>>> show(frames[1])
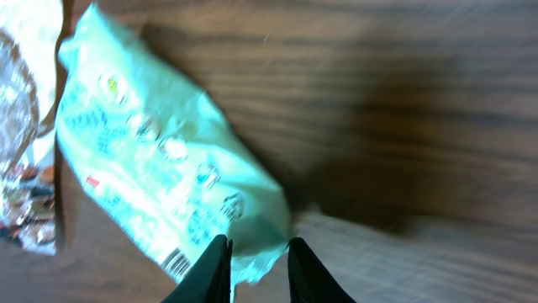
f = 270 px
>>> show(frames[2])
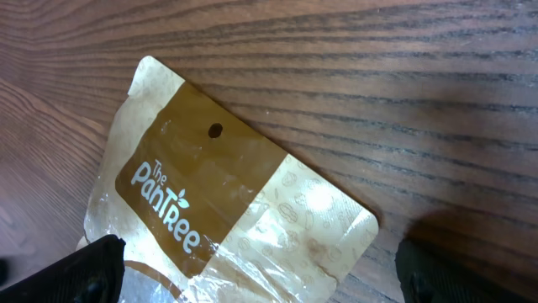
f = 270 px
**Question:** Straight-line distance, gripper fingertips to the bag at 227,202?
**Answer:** About 3.6 centimetres

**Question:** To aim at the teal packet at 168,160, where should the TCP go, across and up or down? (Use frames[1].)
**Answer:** Left: 3.8 centimetres, up: 2.4 centimetres

